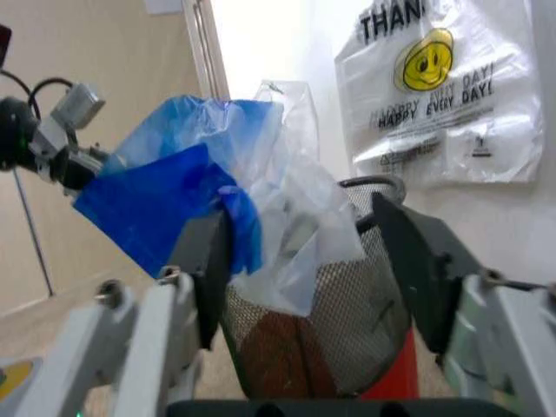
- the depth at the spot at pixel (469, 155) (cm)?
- Estimated at 45.2cm.
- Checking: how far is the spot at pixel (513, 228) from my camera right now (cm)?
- I'd estimate 46.5cm.
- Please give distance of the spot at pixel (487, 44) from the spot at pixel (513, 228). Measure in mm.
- Looks like 231mm.
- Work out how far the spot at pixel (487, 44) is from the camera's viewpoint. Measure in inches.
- The camera is 15.6in from the spot at pixel (487, 44).
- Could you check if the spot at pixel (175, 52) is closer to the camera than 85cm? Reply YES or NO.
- NO
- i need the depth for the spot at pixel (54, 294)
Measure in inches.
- Looks like 67.1in.
